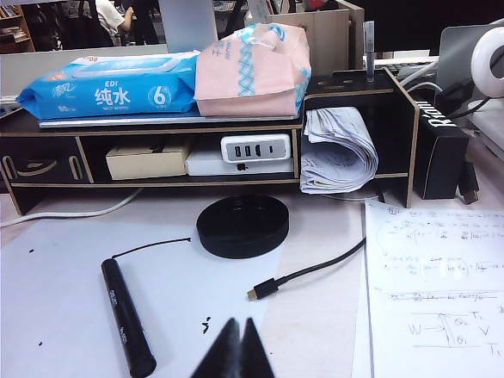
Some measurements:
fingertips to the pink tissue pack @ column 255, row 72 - 0.338 meters
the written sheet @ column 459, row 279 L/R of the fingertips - Right
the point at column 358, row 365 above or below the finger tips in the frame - Below
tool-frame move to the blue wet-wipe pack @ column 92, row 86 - 0.200 meters to the left, then 0.062 meters down, then 0.341 meters forward
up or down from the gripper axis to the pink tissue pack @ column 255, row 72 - Down
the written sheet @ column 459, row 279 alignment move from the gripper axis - 0.161 meters to the right, then 0.176 meters down
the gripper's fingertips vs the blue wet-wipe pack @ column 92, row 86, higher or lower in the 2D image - Lower
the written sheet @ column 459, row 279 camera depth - 0.341 meters
